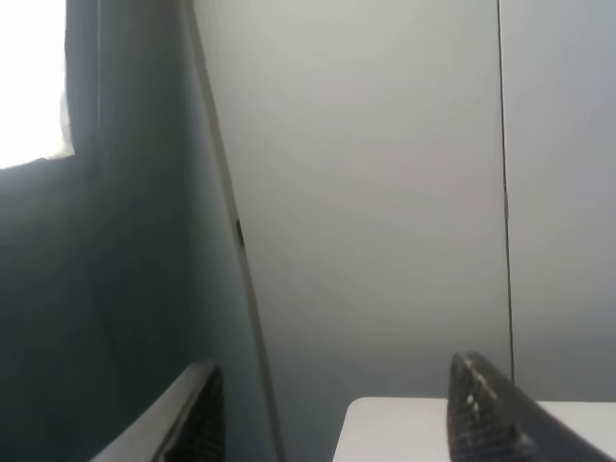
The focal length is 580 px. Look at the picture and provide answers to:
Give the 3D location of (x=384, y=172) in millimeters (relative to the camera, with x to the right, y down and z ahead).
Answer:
(112, -79, 839)

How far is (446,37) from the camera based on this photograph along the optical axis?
759 millimetres

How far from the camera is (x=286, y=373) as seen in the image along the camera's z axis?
1001 millimetres

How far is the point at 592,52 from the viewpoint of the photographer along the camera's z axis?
0.732 meters

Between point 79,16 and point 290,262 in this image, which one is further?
point 290,262

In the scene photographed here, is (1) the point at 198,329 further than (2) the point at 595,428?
Yes

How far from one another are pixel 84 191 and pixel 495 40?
1.966 feet

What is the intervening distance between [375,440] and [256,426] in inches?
13.70

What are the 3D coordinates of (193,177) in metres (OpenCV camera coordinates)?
(-0.169, -0.076, 0.879)

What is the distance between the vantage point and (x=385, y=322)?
0.927 m

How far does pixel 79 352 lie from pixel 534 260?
2.331ft

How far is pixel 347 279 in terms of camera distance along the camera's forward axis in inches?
35.96

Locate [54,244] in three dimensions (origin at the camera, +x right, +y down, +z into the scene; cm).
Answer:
(-37.2, 2.5, 87.0)

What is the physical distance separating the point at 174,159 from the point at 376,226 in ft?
1.036

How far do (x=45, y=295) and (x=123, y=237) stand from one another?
0.145 m

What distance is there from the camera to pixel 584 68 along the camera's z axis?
29.13 inches

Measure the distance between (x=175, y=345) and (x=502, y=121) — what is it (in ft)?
2.007

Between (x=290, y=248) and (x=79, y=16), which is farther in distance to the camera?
(x=290, y=248)

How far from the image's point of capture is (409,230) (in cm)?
86.4

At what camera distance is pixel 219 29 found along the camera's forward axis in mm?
816

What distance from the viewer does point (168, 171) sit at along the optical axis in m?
0.872
